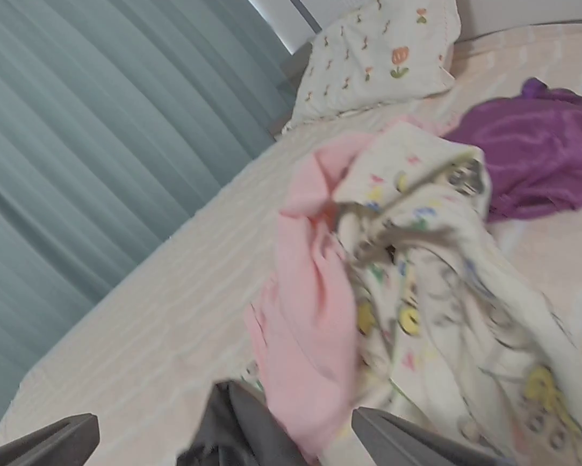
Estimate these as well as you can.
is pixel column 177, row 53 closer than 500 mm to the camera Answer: Nope.
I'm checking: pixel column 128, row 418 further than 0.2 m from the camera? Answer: Yep.
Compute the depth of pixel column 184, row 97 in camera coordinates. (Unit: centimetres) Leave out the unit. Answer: 122.2
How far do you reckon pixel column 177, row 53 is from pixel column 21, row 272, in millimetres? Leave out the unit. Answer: 1375
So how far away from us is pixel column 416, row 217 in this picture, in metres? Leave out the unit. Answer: 0.139
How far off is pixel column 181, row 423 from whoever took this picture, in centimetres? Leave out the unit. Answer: 22.9
